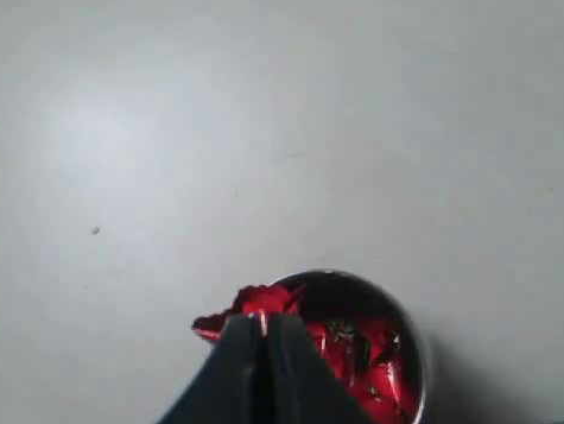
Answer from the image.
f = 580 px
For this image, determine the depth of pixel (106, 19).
14.4 inches
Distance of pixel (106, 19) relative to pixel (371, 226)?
8.5 inches
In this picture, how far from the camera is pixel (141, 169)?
12.8 inches
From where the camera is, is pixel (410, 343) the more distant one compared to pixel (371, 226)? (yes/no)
No
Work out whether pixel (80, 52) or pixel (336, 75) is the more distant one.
Pixel (80, 52)
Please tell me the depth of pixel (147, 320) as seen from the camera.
11.7 inches
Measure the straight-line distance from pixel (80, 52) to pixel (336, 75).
6.5 inches
